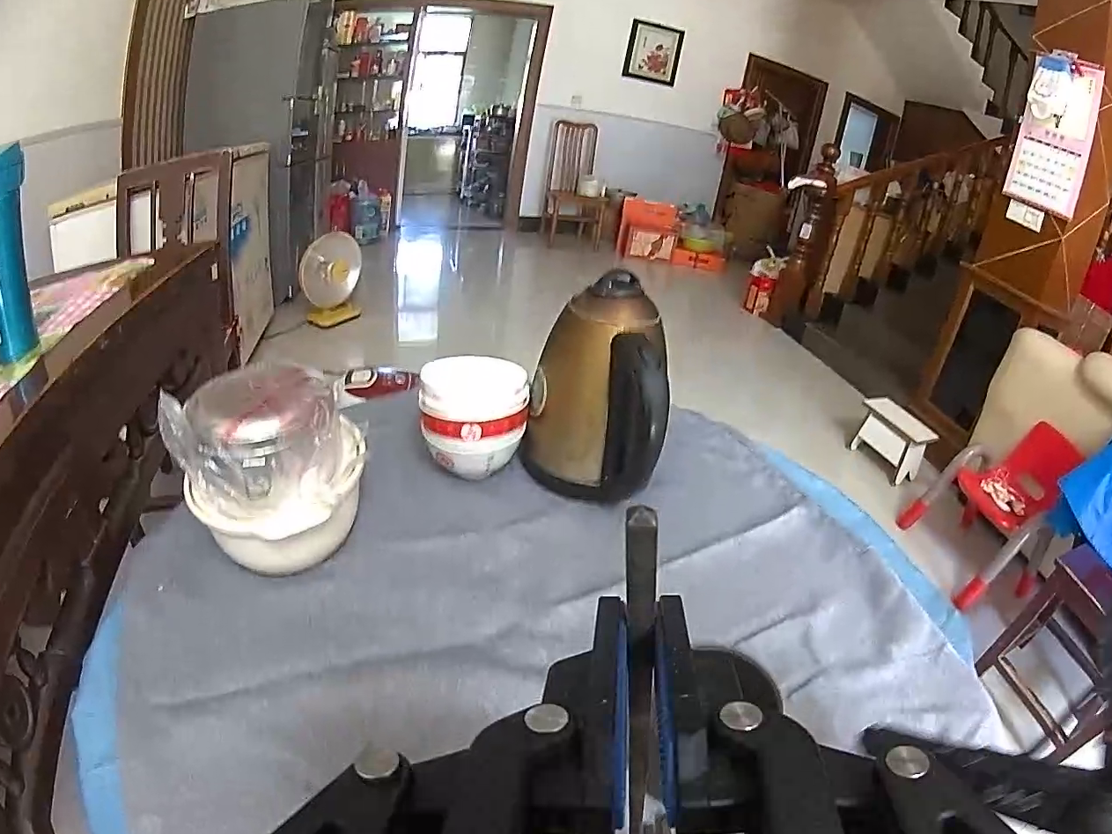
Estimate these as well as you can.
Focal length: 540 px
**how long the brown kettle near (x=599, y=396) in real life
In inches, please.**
Approximately 10 inches

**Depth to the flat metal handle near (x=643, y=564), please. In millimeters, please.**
Approximately 112 millimeters

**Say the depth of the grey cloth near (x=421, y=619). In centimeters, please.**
Approximately 42 centimeters

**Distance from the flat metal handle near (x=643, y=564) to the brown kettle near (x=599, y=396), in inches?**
Approximately 16 inches

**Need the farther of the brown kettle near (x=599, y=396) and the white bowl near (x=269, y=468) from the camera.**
The brown kettle

